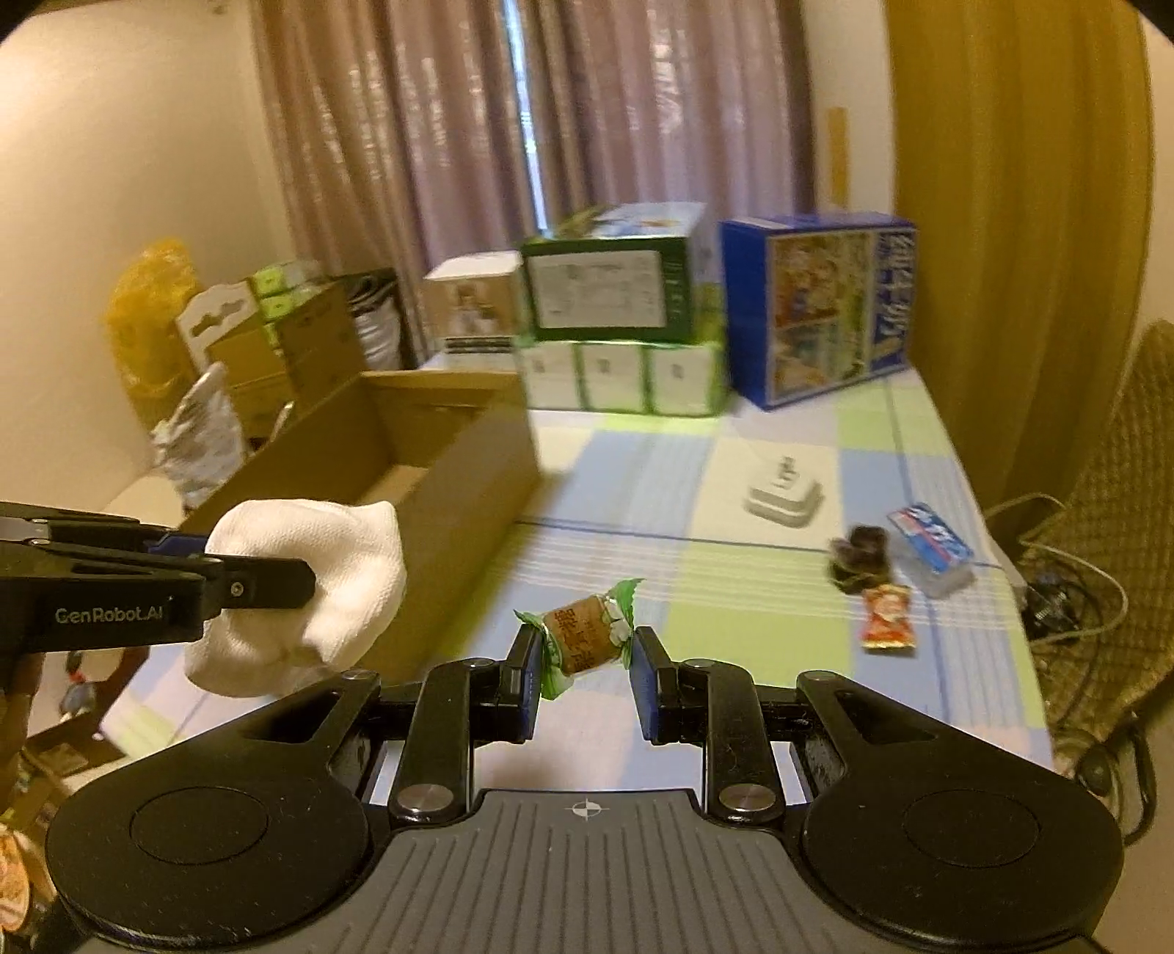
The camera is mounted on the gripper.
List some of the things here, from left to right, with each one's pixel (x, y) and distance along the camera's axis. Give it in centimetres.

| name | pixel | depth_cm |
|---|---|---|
| yellow plastic bag | [155, 368] | 124.6 |
| green box | [276, 307] | 139.5 |
| cardboard box | [304, 357] | 127.3 |
| cardboard box | [453, 453] | 42.2 |
| cardboard box | [473, 297] | 68.4 |
| cardboard box | [643, 271] | 57.3 |
| blue box | [816, 304] | 59.1 |
| dark brown object | [859, 562] | 41.0 |
| red candy packet | [888, 627] | 36.9 |
| blue box | [938, 561] | 39.1 |

